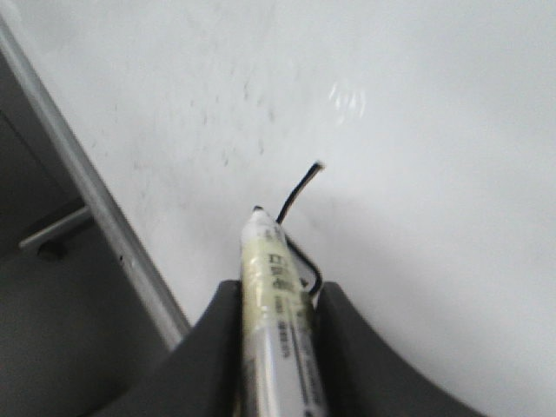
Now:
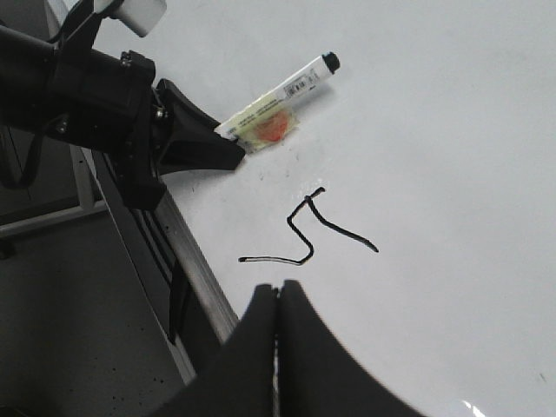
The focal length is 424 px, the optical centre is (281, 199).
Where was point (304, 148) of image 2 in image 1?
[278, 102]
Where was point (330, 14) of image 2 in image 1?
out of view
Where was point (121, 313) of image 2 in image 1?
hidden
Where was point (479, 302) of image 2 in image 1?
out of view
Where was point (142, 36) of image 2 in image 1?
moved
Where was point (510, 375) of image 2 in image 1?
out of view
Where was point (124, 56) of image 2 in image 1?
moved
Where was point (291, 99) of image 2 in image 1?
moved
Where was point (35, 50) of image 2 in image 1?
moved
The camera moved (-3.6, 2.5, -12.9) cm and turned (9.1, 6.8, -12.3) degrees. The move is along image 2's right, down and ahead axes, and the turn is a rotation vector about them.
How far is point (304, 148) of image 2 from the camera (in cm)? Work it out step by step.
Same point in image 1: (278, 102)
Lens distortion: small
Without the rotation = (278, 102) rotated by (-9.1, -6.8, 12.3) degrees = (242, 166)
Shift in x = 242 - 304 = -62 px
Pixels from centre = 242 - 281 = -39 px
Depth = (focal length · move right - pixels from centre · move ahead) / shift = (424 · (-3.6) - (-39) · (-12.9)) / (-62) = (-1526.4 - 503.1) / (-62) = -2029.5 / (-62) = 32.7 cm
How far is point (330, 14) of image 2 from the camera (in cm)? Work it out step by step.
Same point in image 1: out of view, so can't triangulate
Depth ≈ 34.6 cm
